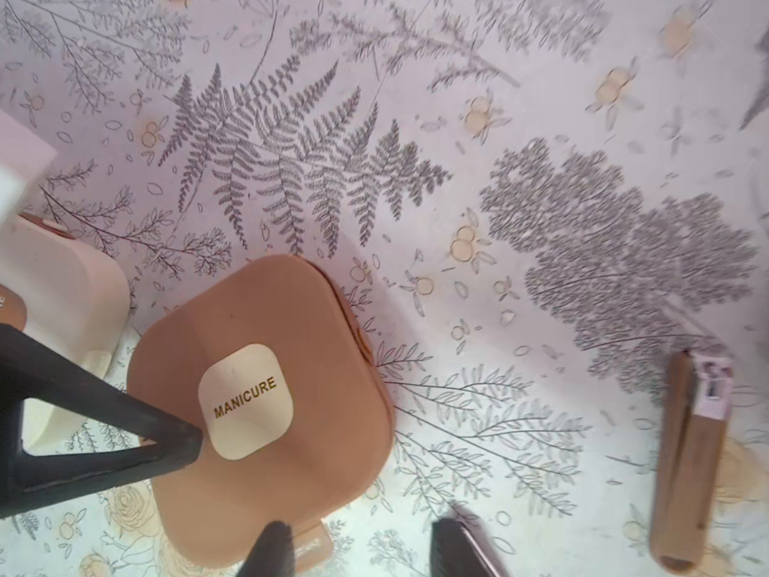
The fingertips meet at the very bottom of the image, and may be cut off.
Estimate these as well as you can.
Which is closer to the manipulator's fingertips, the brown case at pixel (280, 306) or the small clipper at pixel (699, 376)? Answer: The answer is the brown case.
